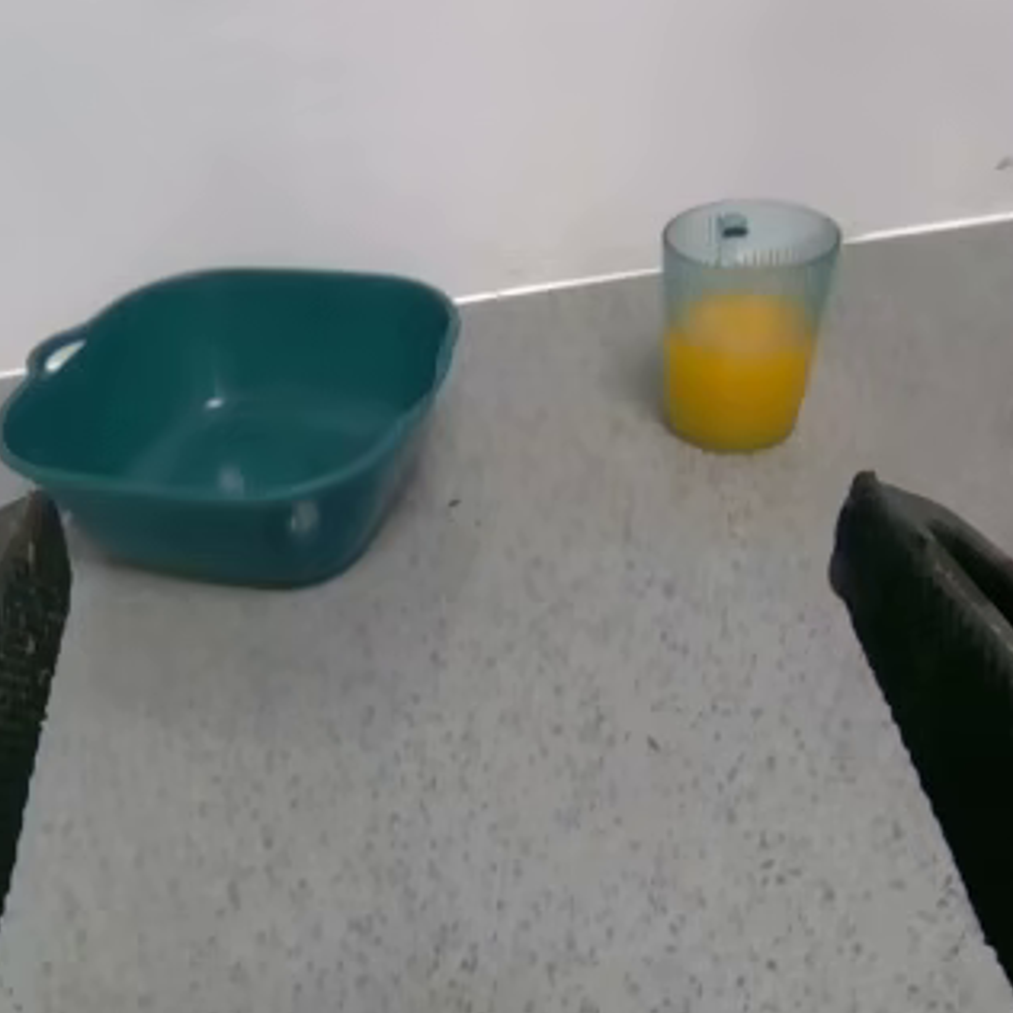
**Question:** Would turning the camera to the left make the dark teal tub at (219,424) drift toward the edge of the frame?
**Answer:** No.

**Question:** If you could just squeeze the liquid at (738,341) through an opening, would the dark teal tub at (219,424) make it through that same opening?
**Answer:** No.

**Question:** From a fixed spot the same distance from both, which of the liquid or the dark teal tub at (219,424) would need less zoom to fill the frame?
**Answer:** The dark teal tub.

**Question:** Looking at a transparency of this image from its reverse side, is the liquid to the right or left?
**Answer:** Left.

**Question:** If the image were mistakenly rotated 180 degrees, which side of centre would the liquid land on, right or left?
**Answer:** Left.

